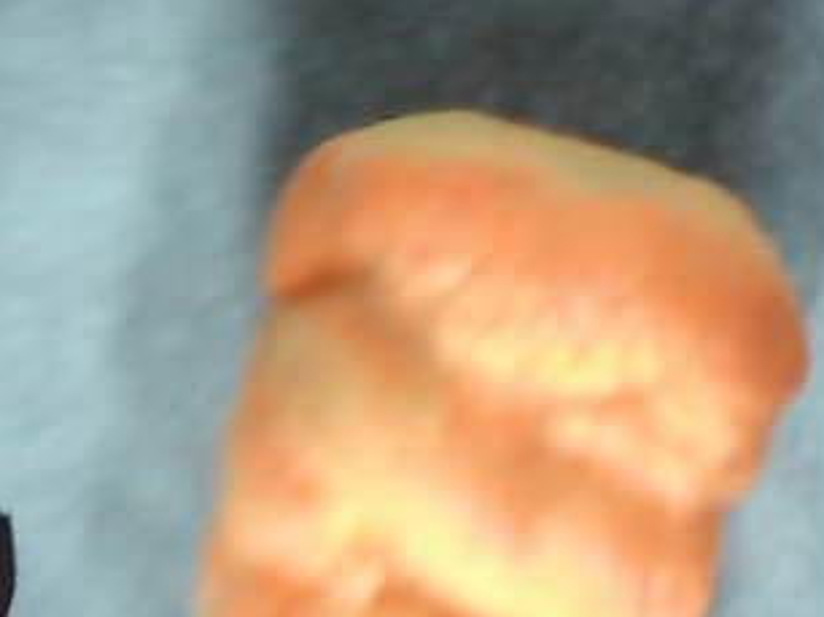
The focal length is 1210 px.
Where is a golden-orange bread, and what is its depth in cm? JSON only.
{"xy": [574, 273], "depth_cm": 10.6}
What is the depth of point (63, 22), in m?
0.151
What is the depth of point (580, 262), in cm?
10.6
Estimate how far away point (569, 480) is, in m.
0.108
